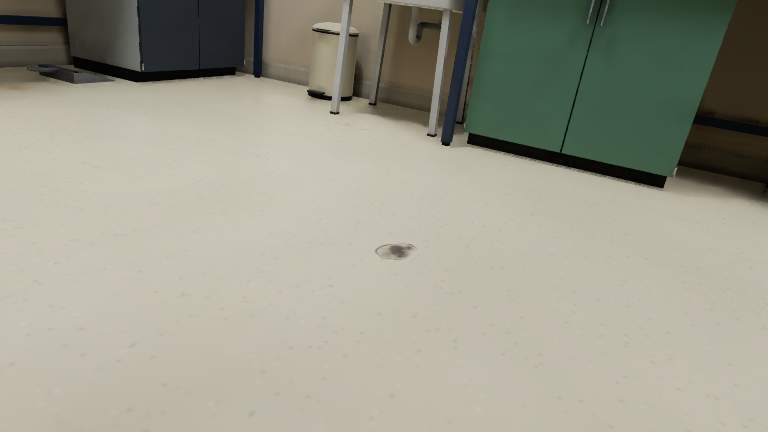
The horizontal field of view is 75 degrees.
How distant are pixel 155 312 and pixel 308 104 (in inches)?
73.70

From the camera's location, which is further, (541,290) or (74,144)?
(74,144)

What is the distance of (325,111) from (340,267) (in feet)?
5.079

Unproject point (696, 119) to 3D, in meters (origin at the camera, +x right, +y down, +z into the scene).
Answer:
(1.375, -0.425, 2.203)

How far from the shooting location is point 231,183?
1365 mm

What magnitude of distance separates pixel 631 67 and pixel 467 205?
0.871m

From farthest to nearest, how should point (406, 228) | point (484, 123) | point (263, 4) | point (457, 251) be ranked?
point (263, 4) > point (484, 123) > point (406, 228) > point (457, 251)

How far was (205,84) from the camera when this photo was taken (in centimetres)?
266.9

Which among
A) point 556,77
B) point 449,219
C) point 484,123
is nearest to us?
point 449,219

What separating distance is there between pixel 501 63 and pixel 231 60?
5.604 feet

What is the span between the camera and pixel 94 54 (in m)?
2.531

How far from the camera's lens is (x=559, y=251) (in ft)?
4.016

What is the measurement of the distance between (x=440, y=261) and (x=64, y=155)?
3.593 feet

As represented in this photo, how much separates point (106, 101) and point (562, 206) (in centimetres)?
180.7

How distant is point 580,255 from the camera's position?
1218 mm

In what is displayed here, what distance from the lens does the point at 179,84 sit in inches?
101.42

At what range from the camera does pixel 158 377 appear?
2.189 feet

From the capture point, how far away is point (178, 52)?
258.3 centimetres

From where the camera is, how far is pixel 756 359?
2.930ft

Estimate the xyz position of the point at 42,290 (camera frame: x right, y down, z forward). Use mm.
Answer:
(-553, 121, 811)

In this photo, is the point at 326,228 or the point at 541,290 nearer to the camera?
the point at 541,290

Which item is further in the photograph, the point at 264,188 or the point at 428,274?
the point at 264,188

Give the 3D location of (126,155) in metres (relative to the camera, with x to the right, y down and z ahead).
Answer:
(-0.754, -0.177, 1.466)
